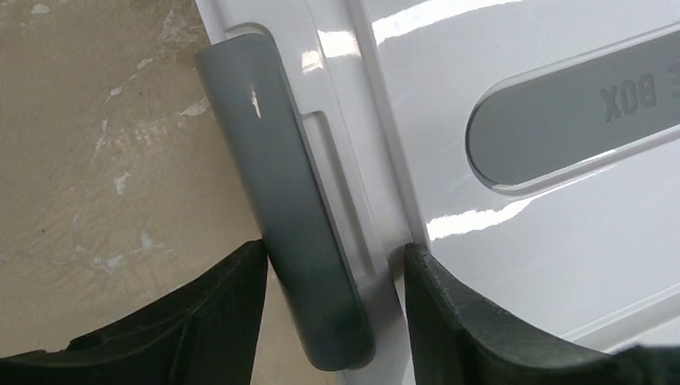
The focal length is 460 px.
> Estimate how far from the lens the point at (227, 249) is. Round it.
11 inches
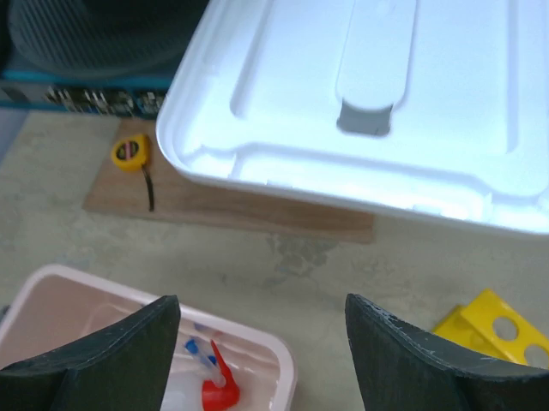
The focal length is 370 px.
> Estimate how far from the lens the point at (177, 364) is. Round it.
17 inches
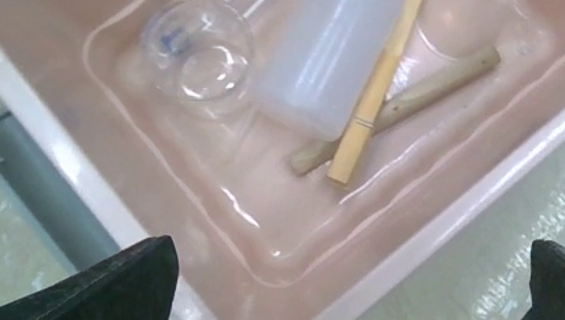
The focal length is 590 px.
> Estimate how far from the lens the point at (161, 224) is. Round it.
10 inches
